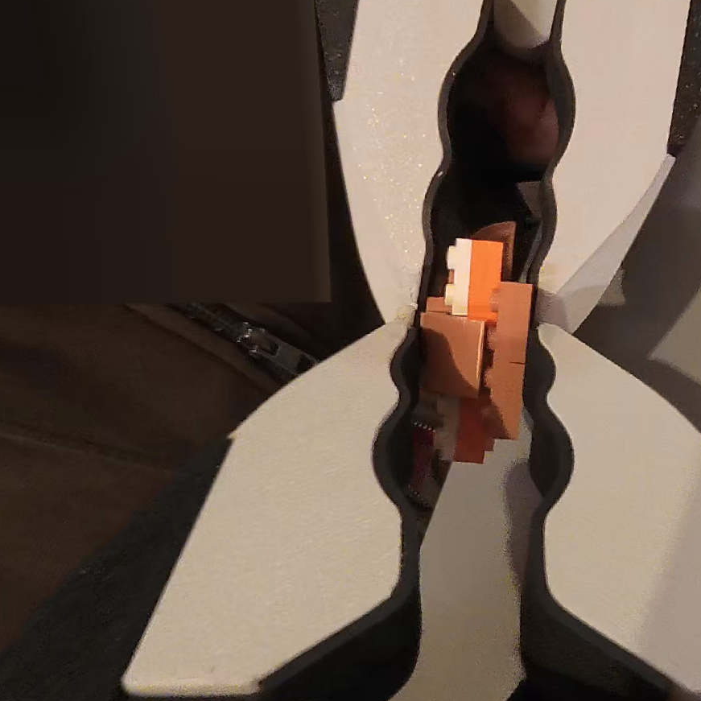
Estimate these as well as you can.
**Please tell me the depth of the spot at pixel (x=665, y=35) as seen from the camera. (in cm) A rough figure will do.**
13

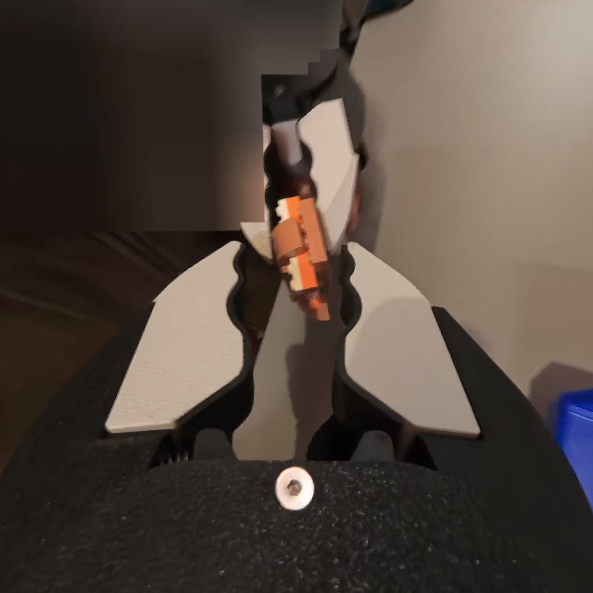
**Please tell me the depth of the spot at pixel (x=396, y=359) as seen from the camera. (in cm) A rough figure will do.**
8

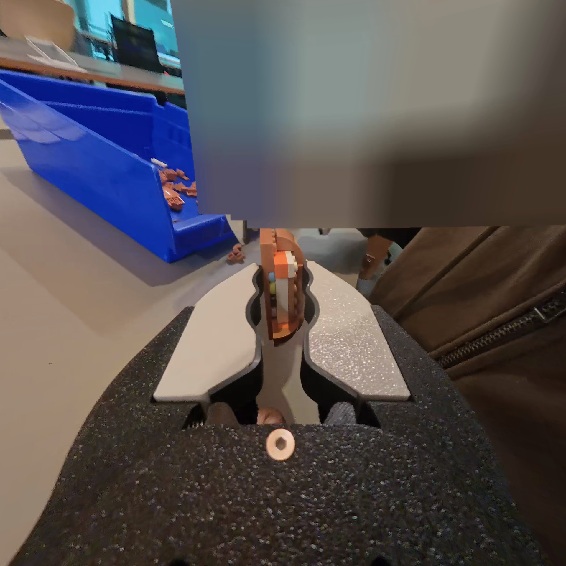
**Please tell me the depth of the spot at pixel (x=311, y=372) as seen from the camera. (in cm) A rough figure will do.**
7

